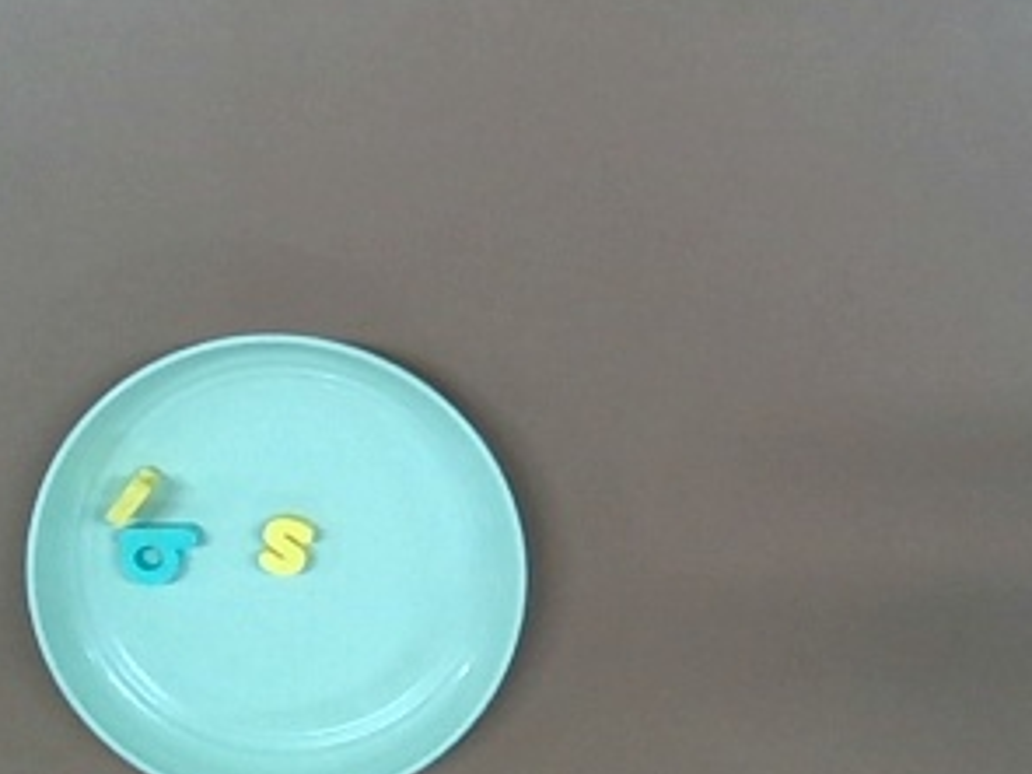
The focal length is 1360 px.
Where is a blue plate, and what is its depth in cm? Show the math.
Location: (285, 691)
Opposite edges: (29, 572), (522, 572)
Size in pixels = 522 − 29 = 493 px
Actual size ≈ 19.7 cm
Depth = focal length × actual size / size in pixels = 1360 × 19.7 / 493 = 54.3 cm
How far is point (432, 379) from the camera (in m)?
0.553
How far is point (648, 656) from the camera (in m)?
0.576
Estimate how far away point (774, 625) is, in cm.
57.5
